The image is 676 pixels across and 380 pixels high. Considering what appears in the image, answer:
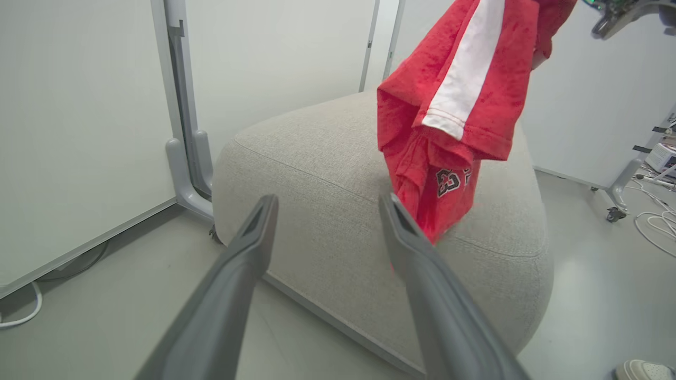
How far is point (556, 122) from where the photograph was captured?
1136 mm

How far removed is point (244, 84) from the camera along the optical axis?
763mm

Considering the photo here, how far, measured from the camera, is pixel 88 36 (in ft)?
1.354

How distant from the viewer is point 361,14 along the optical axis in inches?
46.29

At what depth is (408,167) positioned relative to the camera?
26.0 cm

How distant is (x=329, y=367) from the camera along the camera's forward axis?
1.515ft

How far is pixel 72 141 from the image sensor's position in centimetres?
44.4

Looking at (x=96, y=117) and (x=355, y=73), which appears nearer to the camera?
(x=96, y=117)

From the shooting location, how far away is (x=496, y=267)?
281mm

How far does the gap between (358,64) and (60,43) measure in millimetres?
1191

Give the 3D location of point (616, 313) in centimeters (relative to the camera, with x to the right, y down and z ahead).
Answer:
(73.8, 34.6, 63.1)

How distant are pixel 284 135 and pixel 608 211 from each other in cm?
147.7

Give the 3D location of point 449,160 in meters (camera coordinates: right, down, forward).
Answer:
(0.103, -0.021, 0.238)

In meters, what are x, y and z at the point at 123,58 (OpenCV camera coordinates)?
(-0.413, -0.240, 0.474)

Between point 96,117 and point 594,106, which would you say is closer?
point 96,117

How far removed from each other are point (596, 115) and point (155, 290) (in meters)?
1.677

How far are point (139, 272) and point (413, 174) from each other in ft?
2.131

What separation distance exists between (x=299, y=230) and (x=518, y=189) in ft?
1.096

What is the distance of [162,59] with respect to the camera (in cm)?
53.8

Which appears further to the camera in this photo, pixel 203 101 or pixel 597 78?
pixel 597 78

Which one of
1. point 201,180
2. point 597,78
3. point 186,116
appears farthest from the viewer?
point 597,78

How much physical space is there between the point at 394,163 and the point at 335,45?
988 millimetres

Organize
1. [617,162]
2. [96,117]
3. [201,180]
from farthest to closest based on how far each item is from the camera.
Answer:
[617,162] > [201,180] > [96,117]
